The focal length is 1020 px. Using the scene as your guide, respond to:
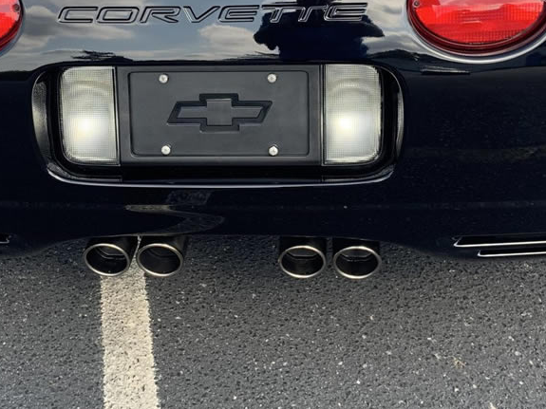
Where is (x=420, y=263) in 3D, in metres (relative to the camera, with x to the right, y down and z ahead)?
(0.37, 0.15, 2.65)

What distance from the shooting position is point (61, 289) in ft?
8.40

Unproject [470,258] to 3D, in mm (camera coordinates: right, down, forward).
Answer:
(397, 106, 2091)

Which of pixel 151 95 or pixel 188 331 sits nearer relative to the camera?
pixel 151 95

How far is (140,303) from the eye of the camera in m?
2.51

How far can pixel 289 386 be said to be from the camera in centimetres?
220

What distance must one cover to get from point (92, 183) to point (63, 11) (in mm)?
345

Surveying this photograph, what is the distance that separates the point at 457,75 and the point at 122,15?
0.61 m

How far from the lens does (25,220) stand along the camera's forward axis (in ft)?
6.64

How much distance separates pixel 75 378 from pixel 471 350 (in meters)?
0.87

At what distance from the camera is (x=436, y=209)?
1987 mm

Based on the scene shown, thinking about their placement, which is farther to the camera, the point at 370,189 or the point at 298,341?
the point at 298,341

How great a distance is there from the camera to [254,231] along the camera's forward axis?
2.04 meters

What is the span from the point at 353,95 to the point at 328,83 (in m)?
0.06

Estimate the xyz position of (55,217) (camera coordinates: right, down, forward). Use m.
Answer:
(-0.43, 0.03, 2.01)

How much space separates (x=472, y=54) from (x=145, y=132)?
62 centimetres

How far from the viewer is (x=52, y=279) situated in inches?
102

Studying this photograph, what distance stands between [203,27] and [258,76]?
0.44ft

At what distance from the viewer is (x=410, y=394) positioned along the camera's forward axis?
7.13 ft

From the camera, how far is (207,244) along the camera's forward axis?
2.77 m
